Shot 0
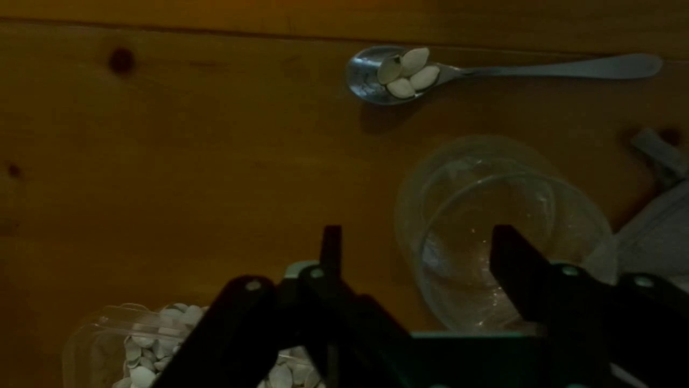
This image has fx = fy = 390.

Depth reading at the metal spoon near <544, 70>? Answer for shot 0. 22.7 cm
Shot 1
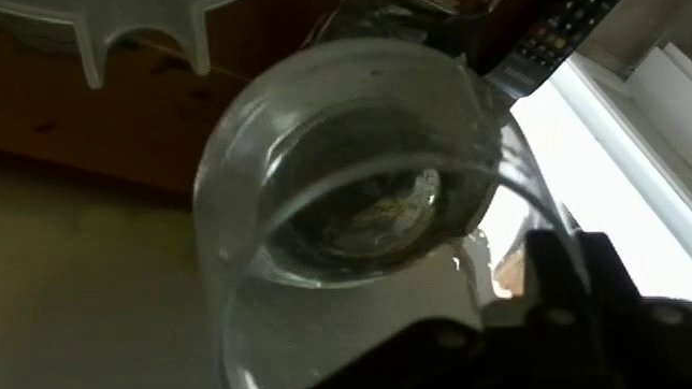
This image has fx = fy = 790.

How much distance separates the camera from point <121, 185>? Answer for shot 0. 28.4 cm
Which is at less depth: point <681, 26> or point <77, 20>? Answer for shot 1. point <77, 20>
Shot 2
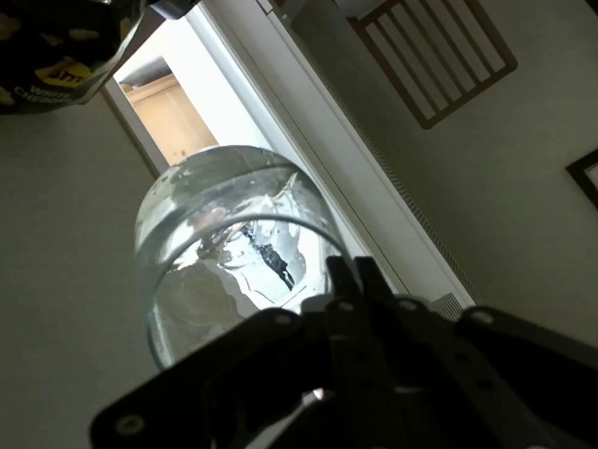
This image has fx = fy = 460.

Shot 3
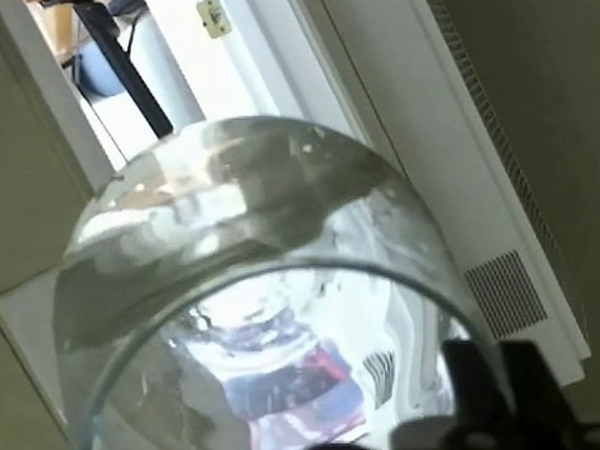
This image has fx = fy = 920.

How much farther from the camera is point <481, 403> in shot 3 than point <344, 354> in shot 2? 3.9 cm
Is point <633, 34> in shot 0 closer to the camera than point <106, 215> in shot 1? yes
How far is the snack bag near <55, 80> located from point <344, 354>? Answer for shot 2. 34.6 cm
